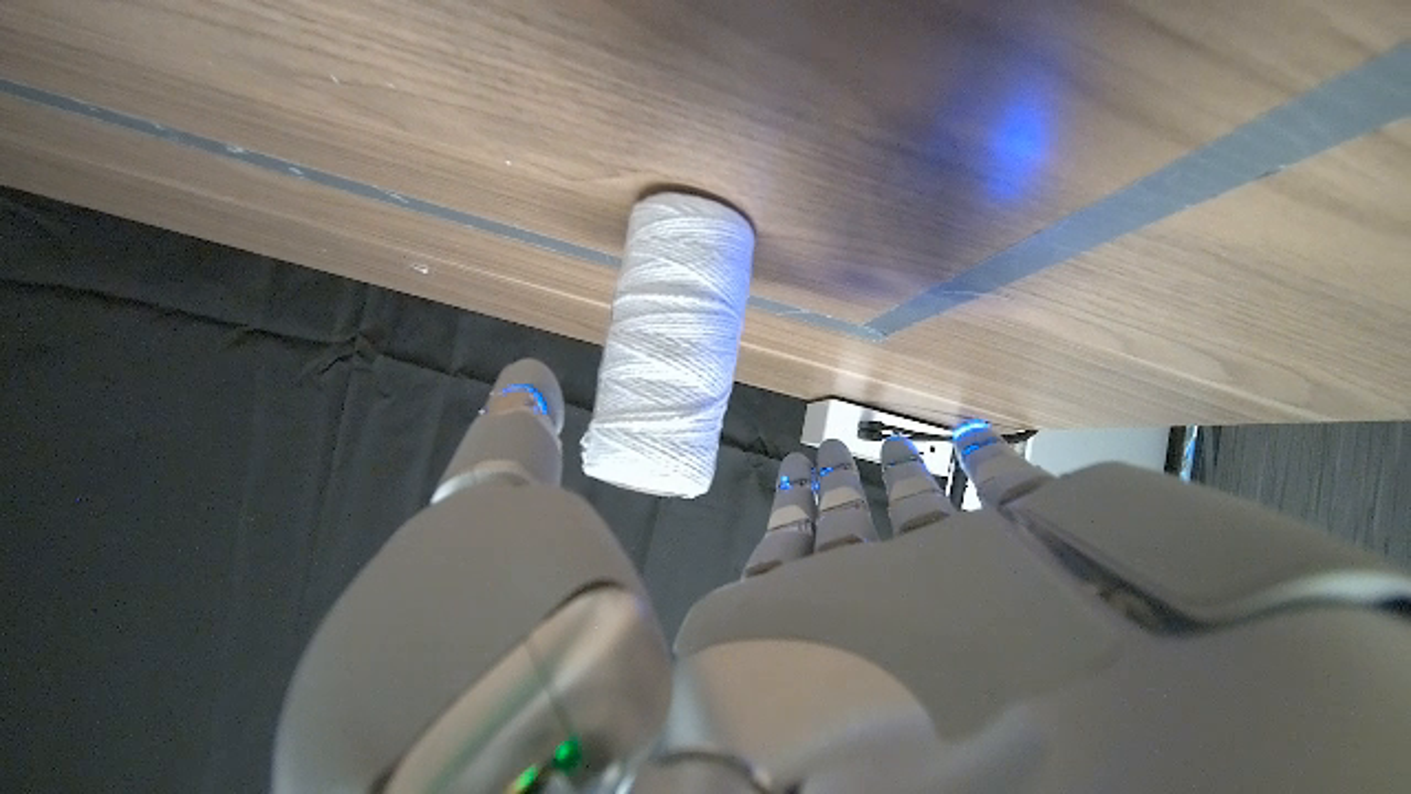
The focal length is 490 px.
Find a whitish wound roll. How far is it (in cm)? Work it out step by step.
Pixel: (684, 279)
Endpoints: (609, 331), (734, 357)
Apparent size = sqrt((734 - 609)^2 + (357 - 331)^2) = 128 px
True size ≈ 4.6 cm
Depth = focal length * true size / apparent size = 490 * 4.6 / 128 = 17.6 cm
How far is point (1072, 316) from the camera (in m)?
0.199
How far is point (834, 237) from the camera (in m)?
0.183
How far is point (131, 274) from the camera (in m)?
0.548
